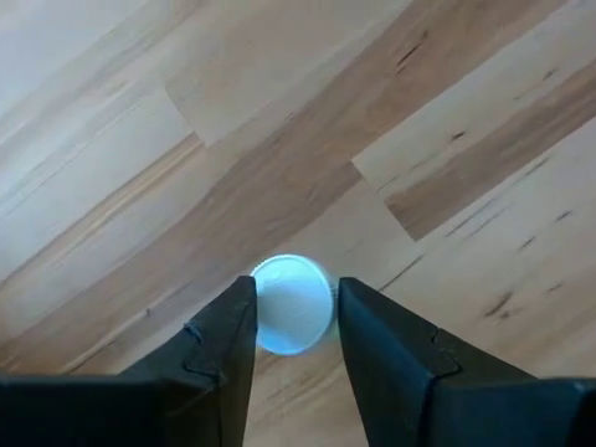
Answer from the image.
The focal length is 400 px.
camera depth of the point at (594, 117) = 164 millimetres.
the point at (424, 311) z-depth = 158 millimetres.
the point at (297, 68) z-depth = 180 millimetres.
